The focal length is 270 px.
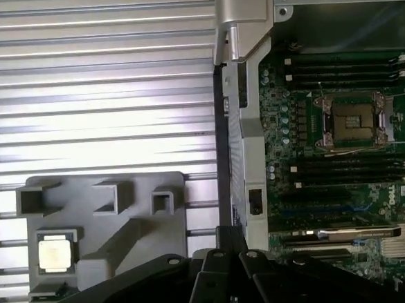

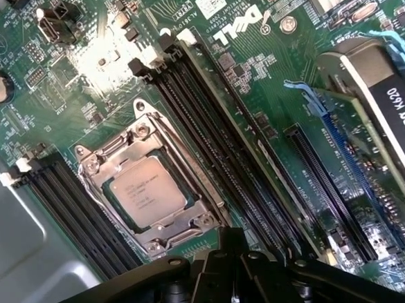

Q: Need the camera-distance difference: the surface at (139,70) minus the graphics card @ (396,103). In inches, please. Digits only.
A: 2.6
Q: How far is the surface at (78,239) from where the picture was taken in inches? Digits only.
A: 8.1
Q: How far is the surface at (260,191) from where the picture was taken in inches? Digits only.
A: 6.4
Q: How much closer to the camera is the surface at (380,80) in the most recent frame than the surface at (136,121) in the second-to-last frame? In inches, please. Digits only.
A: 11.9
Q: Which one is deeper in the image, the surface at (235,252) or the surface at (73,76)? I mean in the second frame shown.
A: surface at (73,76)
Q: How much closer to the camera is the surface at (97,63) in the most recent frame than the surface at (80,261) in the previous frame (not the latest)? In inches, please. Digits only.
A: 2.7
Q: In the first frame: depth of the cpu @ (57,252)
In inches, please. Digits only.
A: 14.1
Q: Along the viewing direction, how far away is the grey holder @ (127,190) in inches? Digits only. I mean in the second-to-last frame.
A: 14.5
